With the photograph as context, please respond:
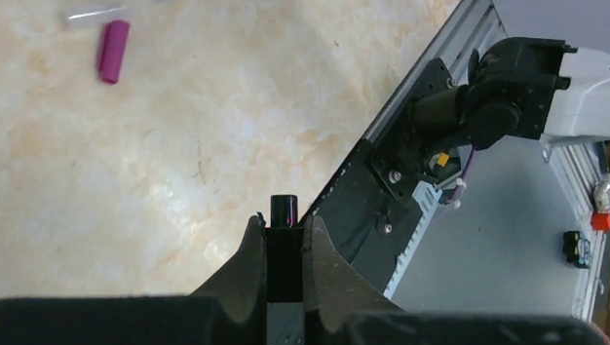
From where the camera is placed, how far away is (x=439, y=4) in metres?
0.560

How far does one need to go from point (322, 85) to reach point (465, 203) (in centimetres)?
25.7

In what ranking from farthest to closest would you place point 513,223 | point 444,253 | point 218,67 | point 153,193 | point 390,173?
point 513,223 > point 444,253 > point 390,173 > point 218,67 > point 153,193

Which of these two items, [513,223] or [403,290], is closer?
[403,290]

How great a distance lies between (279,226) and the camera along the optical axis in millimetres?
133

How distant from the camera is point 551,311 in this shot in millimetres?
655

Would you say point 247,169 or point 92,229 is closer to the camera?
point 92,229

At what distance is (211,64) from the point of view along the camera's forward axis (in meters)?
0.321

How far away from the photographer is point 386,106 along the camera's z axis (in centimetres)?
45.9

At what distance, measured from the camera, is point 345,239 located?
0.390m

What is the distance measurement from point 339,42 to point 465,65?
0.797 feet

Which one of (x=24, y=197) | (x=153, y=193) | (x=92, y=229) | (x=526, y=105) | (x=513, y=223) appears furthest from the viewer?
(x=513, y=223)

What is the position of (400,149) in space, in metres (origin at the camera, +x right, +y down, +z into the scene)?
(0.097, -0.024, 0.437)

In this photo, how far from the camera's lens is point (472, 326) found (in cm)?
3.4

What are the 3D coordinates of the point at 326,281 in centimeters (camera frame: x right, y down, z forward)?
(0.5, 2.3, 8.9)

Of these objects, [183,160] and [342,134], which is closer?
[183,160]

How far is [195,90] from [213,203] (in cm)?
8.5

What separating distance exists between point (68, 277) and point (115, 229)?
38mm

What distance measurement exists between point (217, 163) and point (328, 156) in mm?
117

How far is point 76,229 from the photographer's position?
24.7cm

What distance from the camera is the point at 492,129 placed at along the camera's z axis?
15.15 inches

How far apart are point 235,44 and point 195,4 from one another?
0.042 m

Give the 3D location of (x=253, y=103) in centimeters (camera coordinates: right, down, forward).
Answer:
(-4.2, -5.6, 34.2)
